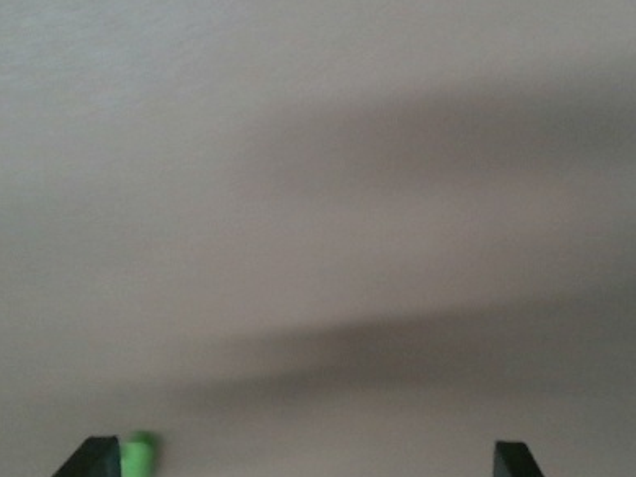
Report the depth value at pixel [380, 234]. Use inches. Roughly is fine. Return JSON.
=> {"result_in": 9}
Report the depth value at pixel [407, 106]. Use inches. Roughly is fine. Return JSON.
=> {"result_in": 8}
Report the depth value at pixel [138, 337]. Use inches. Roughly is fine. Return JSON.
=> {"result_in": 9}
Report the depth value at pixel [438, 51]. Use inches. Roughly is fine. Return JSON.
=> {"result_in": 8}
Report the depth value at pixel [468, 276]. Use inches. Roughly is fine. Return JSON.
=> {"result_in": 9}
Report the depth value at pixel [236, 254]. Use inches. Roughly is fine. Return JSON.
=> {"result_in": 9}
